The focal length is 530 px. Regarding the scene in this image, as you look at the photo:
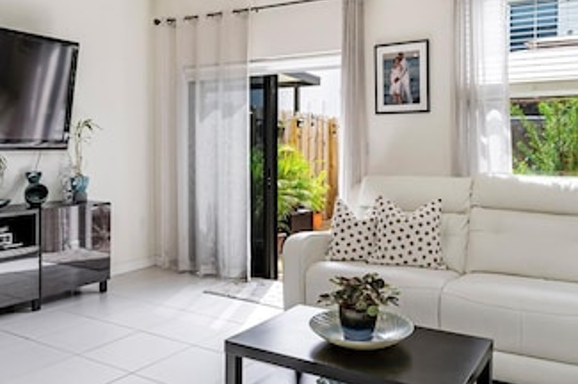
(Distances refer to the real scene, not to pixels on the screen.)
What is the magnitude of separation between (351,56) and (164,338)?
8.01 ft

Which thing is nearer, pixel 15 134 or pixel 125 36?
pixel 15 134

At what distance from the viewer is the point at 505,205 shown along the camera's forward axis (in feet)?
10.5

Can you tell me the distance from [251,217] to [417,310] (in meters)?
2.44

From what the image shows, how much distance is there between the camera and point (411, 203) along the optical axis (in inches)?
139

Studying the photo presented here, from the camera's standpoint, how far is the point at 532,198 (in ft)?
10.2

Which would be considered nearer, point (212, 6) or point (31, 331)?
point (31, 331)

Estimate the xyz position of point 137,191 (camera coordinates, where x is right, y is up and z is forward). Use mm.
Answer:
(-1482, 29, 5389)

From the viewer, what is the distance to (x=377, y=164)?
4.12 meters

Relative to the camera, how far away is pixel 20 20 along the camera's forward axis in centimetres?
430

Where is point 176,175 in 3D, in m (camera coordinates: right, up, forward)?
(-1.07, 0.18, 5.24)

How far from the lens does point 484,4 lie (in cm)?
350

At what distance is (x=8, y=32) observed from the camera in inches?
156

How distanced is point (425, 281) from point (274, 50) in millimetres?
2584

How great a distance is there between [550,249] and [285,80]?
11.5 ft

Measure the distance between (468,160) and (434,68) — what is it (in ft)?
2.47

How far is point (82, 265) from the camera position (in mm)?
4435

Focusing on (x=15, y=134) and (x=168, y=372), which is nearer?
(x=168, y=372)

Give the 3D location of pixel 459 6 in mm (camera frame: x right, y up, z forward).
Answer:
(1214, 1318, 3555)

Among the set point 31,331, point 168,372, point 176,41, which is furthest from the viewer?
point 176,41

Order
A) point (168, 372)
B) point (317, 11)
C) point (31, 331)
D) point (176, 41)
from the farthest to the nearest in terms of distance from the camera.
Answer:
1. point (176, 41)
2. point (317, 11)
3. point (31, 331)
4. point (168, 372)

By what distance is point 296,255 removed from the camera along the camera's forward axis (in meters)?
3.41

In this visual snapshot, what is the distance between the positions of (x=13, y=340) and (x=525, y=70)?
12.5 feet
